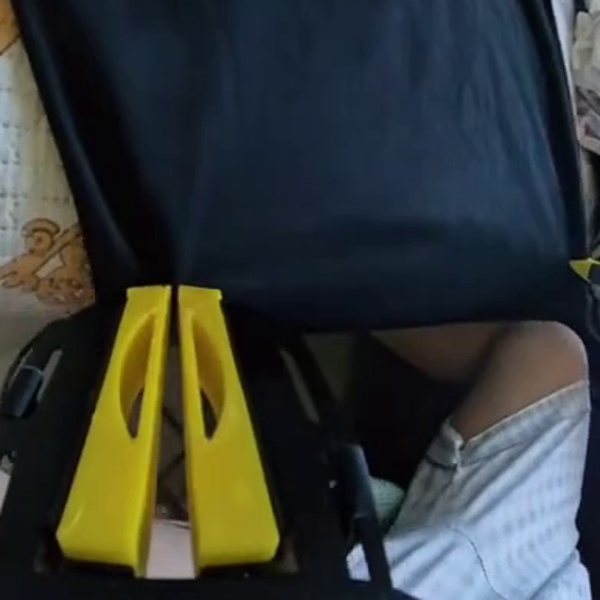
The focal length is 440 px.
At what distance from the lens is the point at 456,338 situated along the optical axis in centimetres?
59.1

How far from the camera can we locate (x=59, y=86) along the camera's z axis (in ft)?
0.43

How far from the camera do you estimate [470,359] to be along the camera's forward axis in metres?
0.58

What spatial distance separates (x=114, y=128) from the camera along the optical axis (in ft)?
0.48

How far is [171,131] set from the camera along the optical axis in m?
0.16

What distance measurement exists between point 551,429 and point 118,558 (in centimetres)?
46.5

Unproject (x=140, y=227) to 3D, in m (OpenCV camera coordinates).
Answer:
(-0.063, -0.029, 0.165)

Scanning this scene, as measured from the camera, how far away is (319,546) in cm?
6.5

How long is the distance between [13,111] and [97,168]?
0.132ft

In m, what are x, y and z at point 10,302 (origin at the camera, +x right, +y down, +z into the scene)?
(-0.132, 0.002, 0.170)

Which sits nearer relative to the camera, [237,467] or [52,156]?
[237,467]

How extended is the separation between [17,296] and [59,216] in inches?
1.78

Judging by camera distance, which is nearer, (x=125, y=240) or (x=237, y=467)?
(x=237, y=467)

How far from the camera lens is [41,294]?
0.18 metres

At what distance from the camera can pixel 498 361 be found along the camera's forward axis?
1.703ft

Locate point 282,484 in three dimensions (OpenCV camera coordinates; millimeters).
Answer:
(-2, 32, 73)

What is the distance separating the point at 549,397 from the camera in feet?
1.46

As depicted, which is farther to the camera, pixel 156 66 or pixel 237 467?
pixel 156 66

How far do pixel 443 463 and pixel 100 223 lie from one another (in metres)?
0.39

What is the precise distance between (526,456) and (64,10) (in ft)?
1.55

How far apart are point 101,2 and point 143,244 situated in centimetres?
10.0
